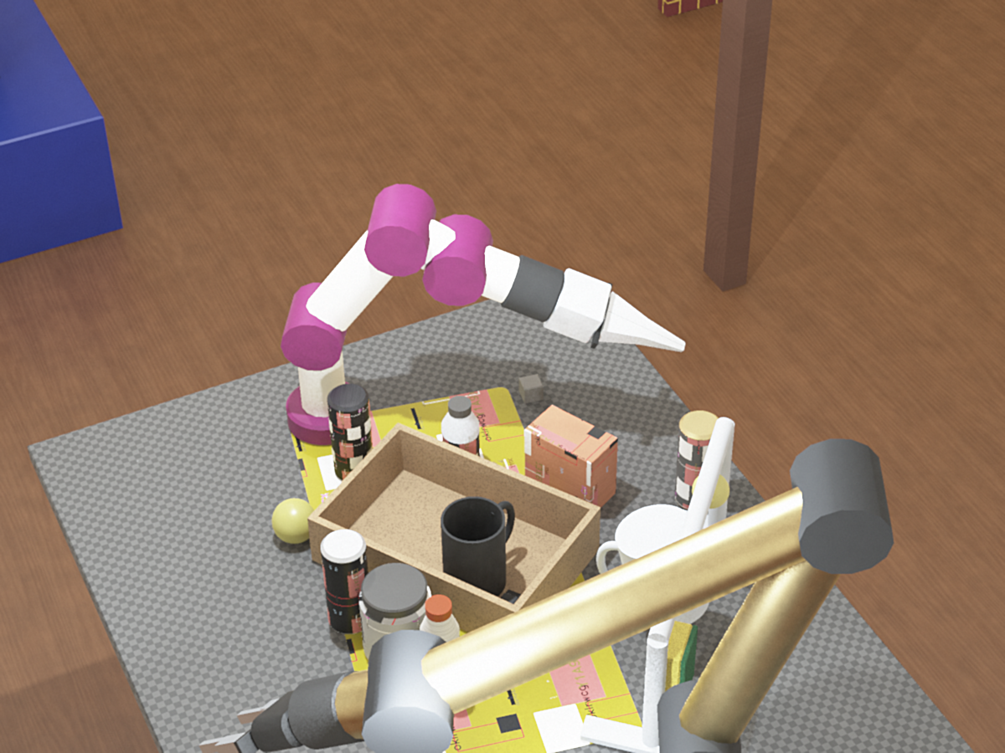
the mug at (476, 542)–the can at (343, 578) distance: 0.5 feet
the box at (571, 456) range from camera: 7.9 feet
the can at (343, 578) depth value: 7.4 feet
